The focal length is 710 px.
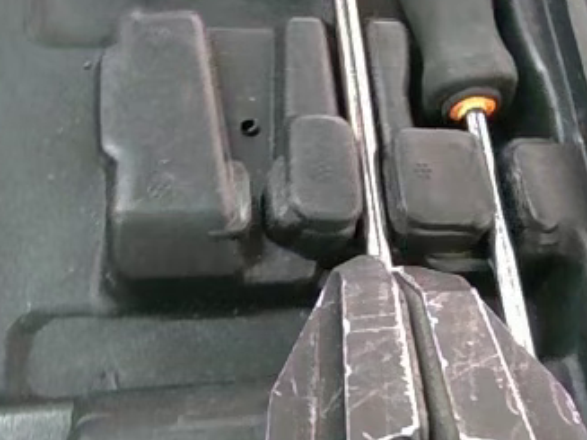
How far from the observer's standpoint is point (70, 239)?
123 millimetres

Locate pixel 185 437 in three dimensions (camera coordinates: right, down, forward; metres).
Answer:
(-0.015, 0.030, 0.098)

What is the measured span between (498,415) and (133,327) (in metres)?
0.070

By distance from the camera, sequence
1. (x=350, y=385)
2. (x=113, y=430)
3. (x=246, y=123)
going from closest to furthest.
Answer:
(x=350, y=385) < (x=113, y=430) < (x=246, y=123)

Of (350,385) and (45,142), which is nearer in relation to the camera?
(350,385)

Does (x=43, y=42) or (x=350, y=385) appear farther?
(x=43, y=42)

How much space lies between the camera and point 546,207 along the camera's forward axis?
12.0 centimetres

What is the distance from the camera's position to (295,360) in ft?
0.245

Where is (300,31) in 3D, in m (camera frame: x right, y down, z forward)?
(0.002, -0.034, 0.132)

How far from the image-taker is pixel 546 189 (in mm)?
121

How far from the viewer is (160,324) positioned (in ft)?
0.387

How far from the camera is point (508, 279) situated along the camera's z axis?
0.117 meters

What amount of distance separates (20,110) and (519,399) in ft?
0.347

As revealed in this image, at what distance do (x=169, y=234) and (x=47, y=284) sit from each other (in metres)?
0.024

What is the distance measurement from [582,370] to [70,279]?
86 millimetres

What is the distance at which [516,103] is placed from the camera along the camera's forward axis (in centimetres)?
13.7

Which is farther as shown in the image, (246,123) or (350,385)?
(246,123)

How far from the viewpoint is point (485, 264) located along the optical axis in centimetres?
12.1

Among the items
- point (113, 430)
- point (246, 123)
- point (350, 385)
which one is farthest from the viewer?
point (246, 123)

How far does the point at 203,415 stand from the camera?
3.94 inches

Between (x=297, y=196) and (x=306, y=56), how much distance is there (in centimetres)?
3.0

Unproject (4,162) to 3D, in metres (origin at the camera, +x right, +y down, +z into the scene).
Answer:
(-0.051, -0.010, 0.129)

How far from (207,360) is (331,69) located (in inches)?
2.25
